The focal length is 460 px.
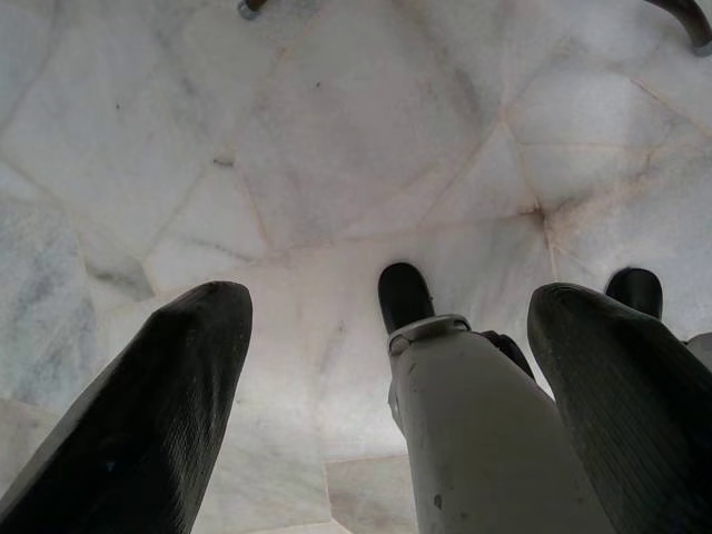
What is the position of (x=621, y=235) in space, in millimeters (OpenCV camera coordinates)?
(365, -44, 633)

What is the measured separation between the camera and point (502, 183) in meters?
0.648

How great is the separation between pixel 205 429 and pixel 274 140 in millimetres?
650

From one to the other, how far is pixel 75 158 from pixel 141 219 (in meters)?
0.151

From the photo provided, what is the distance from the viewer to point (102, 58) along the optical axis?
706mm

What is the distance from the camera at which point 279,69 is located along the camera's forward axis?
0.675m

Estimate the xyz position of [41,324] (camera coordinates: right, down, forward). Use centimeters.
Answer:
(-52.3, 9.5, 73.6)

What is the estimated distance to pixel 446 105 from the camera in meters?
0.654

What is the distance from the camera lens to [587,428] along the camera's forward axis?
80 mm

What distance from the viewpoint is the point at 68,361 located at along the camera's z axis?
733 millimetres

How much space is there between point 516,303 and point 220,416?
617 mm

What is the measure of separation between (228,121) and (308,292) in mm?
285

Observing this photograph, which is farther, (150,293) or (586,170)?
(150,293)

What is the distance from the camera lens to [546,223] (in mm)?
642

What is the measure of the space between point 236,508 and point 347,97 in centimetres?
65.4

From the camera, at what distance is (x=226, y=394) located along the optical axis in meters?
0.086

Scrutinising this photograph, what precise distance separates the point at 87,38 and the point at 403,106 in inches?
20.13

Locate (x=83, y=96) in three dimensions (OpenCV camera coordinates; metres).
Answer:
(-0.439, -0.270, 0.712)

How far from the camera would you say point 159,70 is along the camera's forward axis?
2.280 feet

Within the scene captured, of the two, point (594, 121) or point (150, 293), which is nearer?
point (594, 121)
